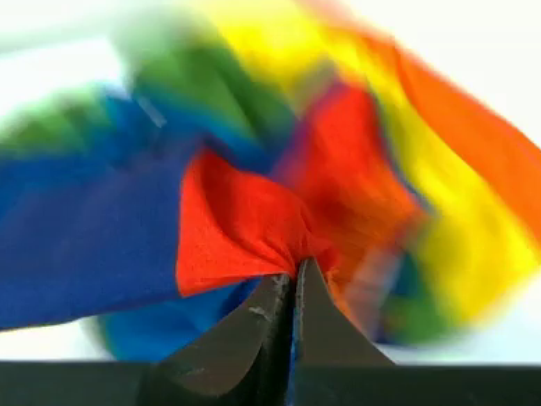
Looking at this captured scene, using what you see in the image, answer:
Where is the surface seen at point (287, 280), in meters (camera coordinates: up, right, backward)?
(-0.018, 0.004, -0.127)

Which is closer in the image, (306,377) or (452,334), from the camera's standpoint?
(306,377)

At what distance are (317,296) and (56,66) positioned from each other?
0.538 m

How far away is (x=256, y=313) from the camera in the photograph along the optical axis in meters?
0.103

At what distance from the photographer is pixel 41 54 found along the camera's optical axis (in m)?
0.590

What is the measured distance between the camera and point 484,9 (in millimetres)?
383

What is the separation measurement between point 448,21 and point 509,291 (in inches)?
8.03

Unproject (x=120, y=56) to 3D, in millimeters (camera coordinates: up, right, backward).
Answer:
(141, -143, -536)

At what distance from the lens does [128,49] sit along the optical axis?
0.533 m

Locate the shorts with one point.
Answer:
(244, 225)

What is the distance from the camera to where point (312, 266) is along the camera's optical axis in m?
0.140

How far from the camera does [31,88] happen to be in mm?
581

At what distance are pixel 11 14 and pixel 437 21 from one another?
413 millimetres

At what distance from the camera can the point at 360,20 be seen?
0.429 m

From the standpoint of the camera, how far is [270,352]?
0.285 feet
